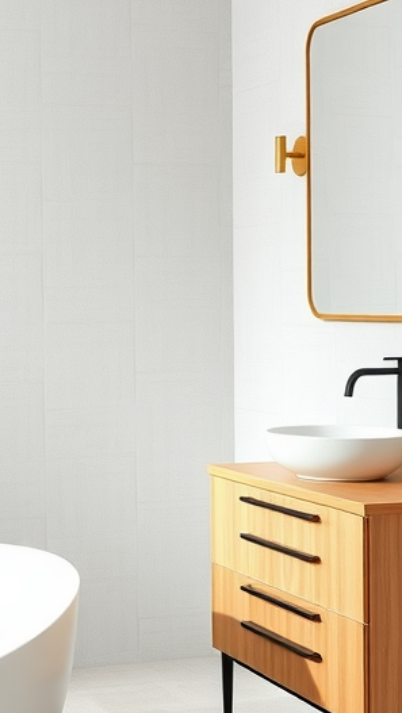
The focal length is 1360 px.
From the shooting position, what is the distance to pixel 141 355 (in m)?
4.74

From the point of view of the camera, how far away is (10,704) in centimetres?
242

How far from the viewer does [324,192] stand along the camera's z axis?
13.7 feet

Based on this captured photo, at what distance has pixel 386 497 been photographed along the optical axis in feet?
10.2

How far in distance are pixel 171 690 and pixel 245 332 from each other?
125 cm

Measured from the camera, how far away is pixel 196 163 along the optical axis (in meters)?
4.81

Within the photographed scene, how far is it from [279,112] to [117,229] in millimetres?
686

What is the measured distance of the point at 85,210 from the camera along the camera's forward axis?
4.64m

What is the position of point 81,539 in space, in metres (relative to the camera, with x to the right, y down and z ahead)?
(-0.41, 0.63, 4.67)

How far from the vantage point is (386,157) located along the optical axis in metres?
3.84

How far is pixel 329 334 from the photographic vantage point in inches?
167

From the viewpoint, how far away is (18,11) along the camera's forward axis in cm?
453

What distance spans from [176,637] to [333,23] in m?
2.17

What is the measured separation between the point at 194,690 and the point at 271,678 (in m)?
0.94

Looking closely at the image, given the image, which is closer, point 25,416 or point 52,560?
point 52,560

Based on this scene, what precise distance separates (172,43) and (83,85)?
369 millimetres

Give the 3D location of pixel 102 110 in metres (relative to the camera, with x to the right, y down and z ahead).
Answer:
(-0.34, -0.85, 4.66)

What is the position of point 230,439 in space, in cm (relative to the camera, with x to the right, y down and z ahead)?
(11, 30, 489)

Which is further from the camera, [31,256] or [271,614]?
[31,256]

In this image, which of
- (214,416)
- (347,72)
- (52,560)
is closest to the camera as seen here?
(52,560)

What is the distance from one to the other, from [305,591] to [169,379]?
159cm

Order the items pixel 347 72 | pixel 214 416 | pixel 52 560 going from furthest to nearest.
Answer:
pixel 214 416
pixel 347 72
pixel 52 560

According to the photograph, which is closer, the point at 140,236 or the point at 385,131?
the point at 385,131
